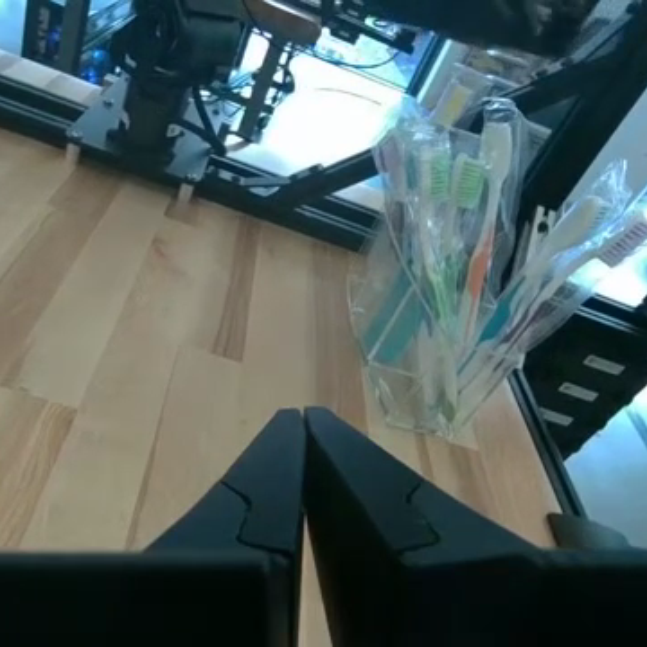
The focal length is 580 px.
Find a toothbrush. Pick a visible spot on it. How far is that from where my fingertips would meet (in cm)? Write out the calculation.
Where the fingertips would meet: pixel (307, 430), depth ≈ 11.0 cm
Toothbrush: pixel (498, 133), depth ≈ 31.7 cm
Ahead = object depth - fingertip depth = 31.7 - 11.0 = 20.7 cm
Right of the fingertips ≈ 12.4 cm
Down from the fingertips ≈ -12.6 cm
Straight-line distance = √(ahead² + right² + down²) = √(20.7² + 12.4² + (-12.6)²) = 27.2 cm
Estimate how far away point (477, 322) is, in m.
0.36
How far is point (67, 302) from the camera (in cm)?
38.1
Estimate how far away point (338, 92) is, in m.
3.73
